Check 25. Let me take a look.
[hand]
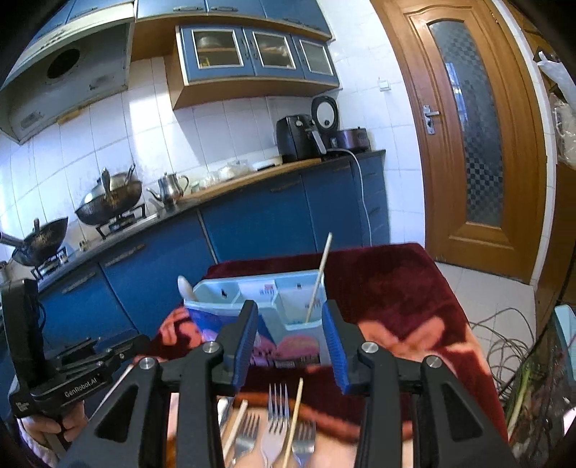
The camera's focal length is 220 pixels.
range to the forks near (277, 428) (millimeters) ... 187
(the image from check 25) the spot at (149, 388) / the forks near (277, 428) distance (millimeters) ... 206
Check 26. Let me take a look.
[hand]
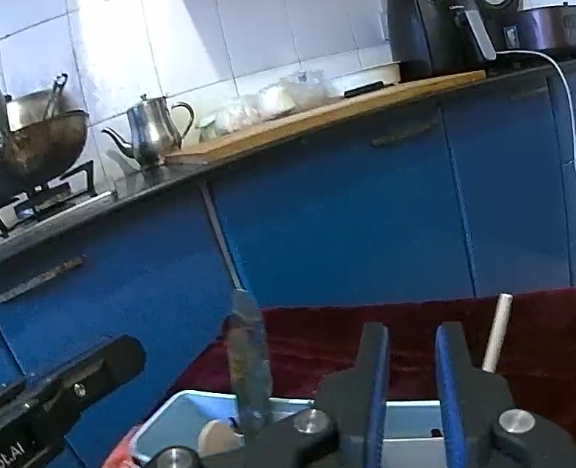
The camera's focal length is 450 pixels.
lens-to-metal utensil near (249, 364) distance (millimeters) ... 213
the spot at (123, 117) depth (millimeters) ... 1044
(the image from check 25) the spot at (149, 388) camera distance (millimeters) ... 53
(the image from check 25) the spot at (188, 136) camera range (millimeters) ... 1013
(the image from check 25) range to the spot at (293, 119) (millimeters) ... 1067
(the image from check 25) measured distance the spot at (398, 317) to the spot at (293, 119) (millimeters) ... 1135
